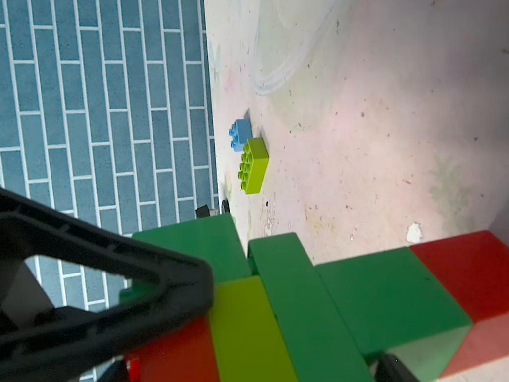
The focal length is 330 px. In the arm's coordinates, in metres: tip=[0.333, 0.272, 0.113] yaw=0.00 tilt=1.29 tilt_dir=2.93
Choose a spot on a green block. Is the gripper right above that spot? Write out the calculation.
Green block: pixel (402, 315)
Going straight down, the gripper lands at: (249, 368)
Gap right in the picture: about 0.006 m
Gap up in the picture: about 0.012 m
Picture right, in the arm's axes = (cos(yaw), sin(yaw)) = (cos(0.00), sin(0.00)) = (1.000, 0.000)
Picture up, in the arm's axes = (-sin(yaw), cos(yaw)) = (0.000, 1.000)
Move = gap right * picture right + gap up * picture up = 0.006 * (1.000, 0.000) + 0.012 * (0.000, 1.000) = (0.006, 0.012) m
New position = tip + move = (0.333, 0.272) + (0.006, 0.012) = (0.339, 0.284) m
Distance to move = sqrt(0.006^2 + 0.012^2) = 0.013 m
Lined up (within 0.02 m)? 0.013 < 0.02, so yes
